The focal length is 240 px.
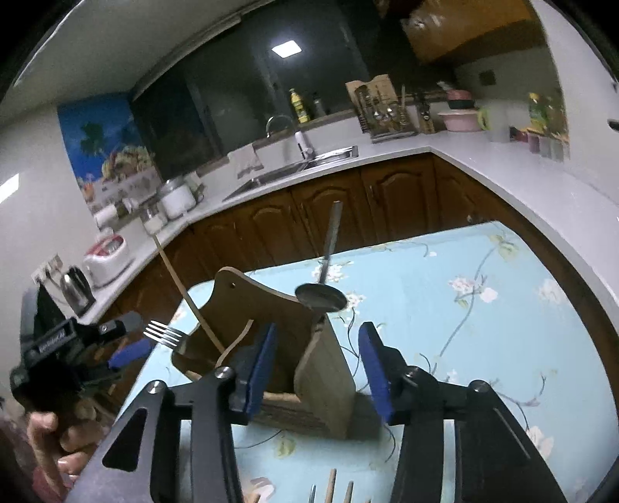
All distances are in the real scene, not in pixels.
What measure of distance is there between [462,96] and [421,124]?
1.126 ft

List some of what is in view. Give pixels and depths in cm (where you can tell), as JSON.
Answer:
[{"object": "wooden utensil holder", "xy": [288, 342], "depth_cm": 20.6}, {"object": "fork", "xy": [163, 335], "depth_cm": 19.5}, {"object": "metal spoon", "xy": [323, 294], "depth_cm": 14.2}, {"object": "sink", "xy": [294, 170]}]

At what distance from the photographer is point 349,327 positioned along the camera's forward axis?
1.082ft

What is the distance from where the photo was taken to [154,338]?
189mm

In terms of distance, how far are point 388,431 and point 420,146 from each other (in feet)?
3.71

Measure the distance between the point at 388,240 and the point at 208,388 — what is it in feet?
4.09

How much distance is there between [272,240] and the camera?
133.9cm

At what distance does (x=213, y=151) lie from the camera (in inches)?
68.94

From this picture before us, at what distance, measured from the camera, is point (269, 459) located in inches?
7.81

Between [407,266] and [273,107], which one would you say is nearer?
[407,266]

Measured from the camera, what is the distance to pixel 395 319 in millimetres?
312

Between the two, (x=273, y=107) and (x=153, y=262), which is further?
(x=273, y=107)

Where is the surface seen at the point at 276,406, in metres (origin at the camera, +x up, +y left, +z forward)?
(-0.112, 0.030, 0.165)

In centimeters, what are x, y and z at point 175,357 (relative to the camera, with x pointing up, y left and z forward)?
(-9.0, 13.7, 19.2)

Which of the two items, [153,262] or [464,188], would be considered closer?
[464,188]

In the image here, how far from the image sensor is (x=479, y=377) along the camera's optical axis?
19.4 centimetres

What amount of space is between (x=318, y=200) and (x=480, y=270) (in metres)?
0.94

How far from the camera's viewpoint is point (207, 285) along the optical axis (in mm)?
583
